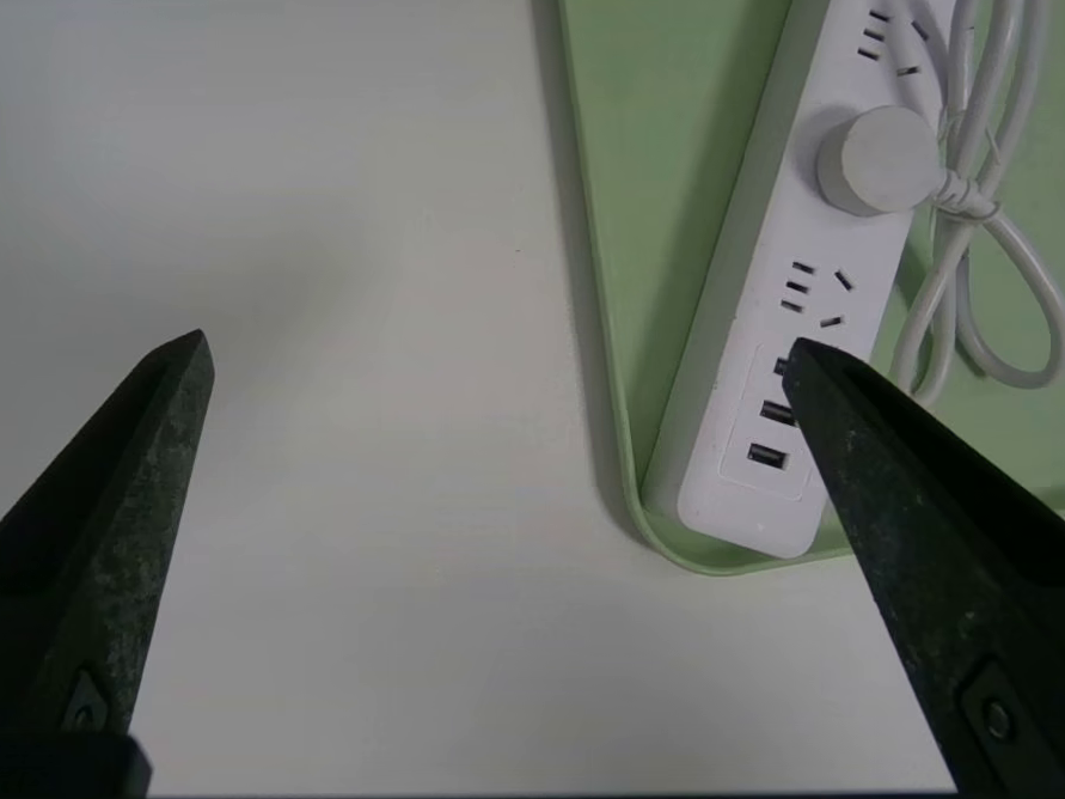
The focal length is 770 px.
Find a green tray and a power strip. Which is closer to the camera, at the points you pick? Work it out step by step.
Green tray: at (669, 12), depth ≈ 27.0 cm
Power strip: at (802, 266), depth ≈ 24.2 cm
Comparison: 24.2 < 27.0
Answer: power strip
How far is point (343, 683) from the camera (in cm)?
26.1
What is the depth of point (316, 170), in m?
0.26
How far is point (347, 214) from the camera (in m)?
0.26
